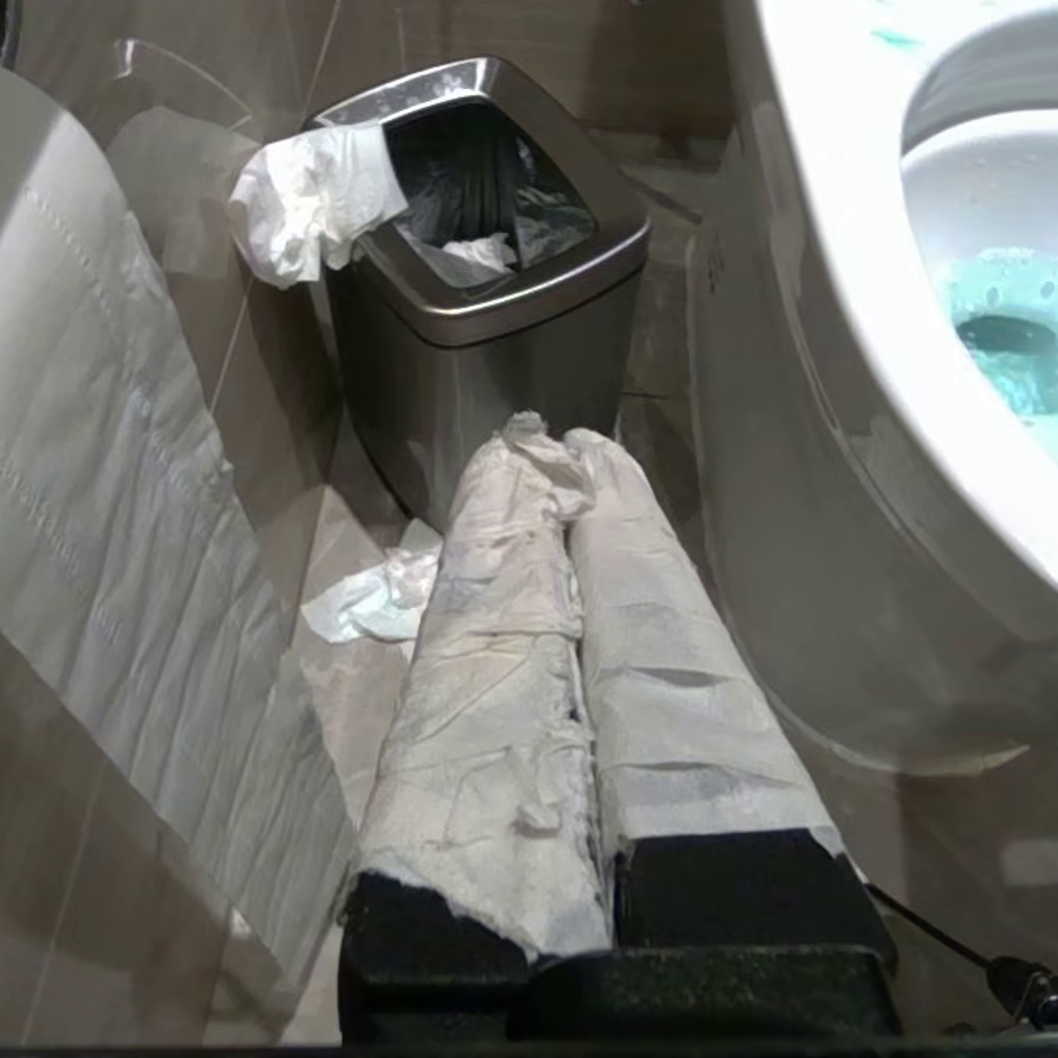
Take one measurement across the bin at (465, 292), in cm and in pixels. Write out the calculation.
Real size ≈ 22.7 cm
Opposite edges: (332, 316), (645, 261)
Size in the image = √((645 - 332)² + (316 - 261)²) = 318 px
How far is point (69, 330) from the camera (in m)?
0.242
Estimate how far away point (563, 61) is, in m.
1.104
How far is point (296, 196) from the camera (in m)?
0.650
